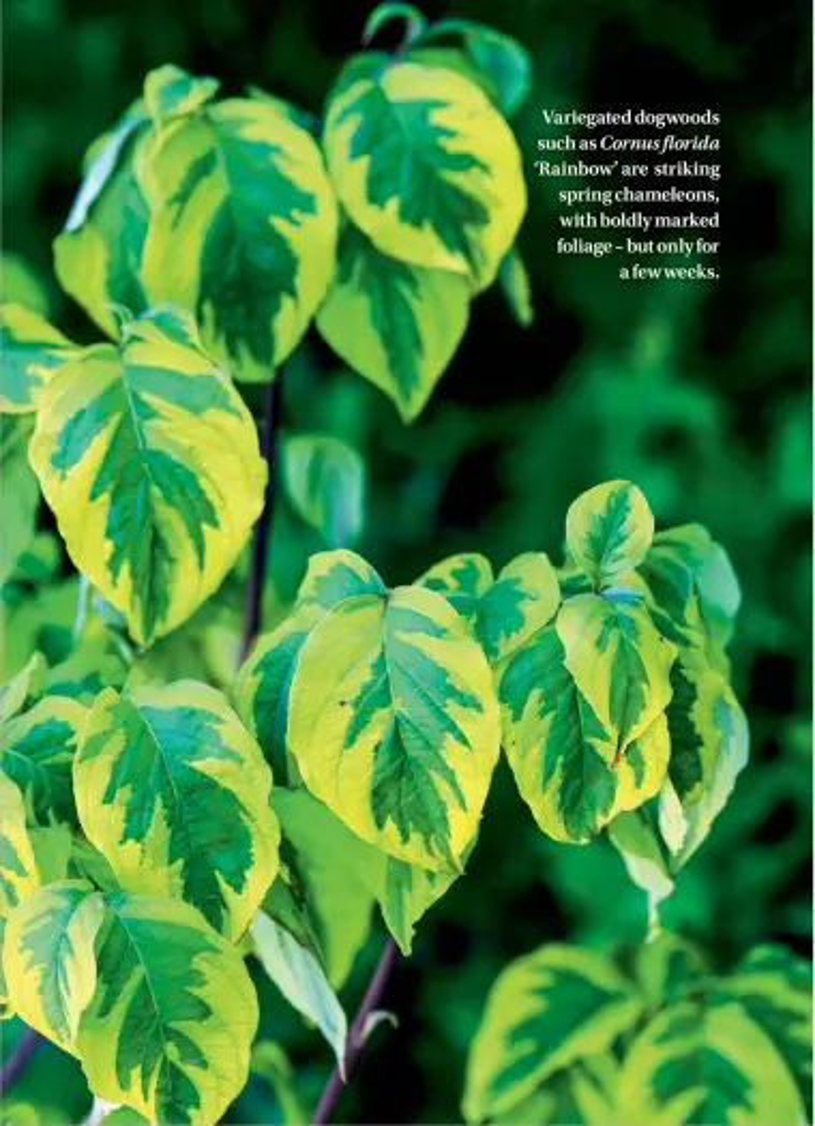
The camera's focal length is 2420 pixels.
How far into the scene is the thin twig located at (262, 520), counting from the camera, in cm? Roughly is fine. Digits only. 76
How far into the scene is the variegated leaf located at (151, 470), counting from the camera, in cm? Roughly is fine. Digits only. 66
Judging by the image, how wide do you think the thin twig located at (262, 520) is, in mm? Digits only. 4
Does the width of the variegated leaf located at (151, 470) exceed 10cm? no
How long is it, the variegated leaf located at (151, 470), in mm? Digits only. 84
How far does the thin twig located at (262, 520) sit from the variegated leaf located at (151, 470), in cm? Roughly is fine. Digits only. 11
